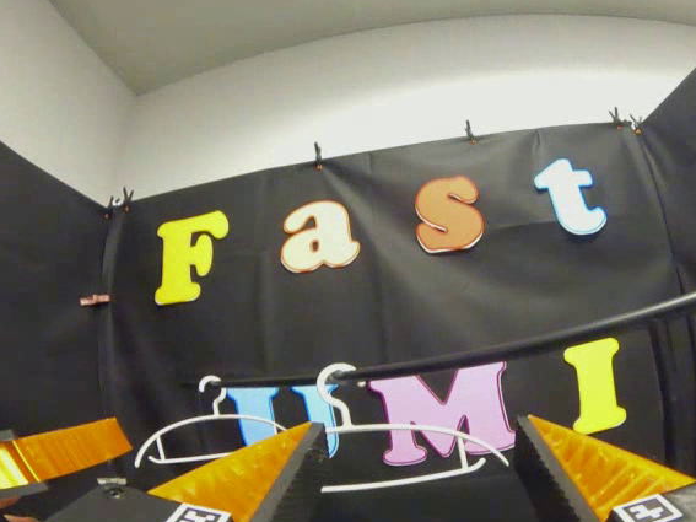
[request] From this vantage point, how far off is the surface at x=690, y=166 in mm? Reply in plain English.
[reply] The distance between the lens and the surface at x=690, y=166 is 837 mm.
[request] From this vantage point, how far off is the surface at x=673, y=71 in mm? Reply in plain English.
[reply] The distance between the lens and the surface at x=673, y=71 is 1480 mm.
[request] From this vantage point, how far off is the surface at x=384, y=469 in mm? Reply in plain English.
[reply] The distance between the lens and the surface at x=384, y=469 is 890 mm.
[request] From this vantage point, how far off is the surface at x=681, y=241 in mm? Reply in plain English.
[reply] The distance between the lens and the surface at x=681, y=241 is 866 mm.
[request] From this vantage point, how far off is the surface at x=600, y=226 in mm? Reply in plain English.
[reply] The distance between the lens and the surface at x=600, y=226 is 974 mm.
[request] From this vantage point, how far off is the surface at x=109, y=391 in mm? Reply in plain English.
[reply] The distance between the lens and the surface at x=109, y=391 is 1033 mm.
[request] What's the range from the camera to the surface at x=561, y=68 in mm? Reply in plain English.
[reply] Looking through the camera, the surface at x=561, y=68 is about 1631 mm away.
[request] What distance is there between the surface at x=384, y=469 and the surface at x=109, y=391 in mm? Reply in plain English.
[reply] From the surface at x=384, y=469 to the surface at x=109, y=391 it is 886 mm.
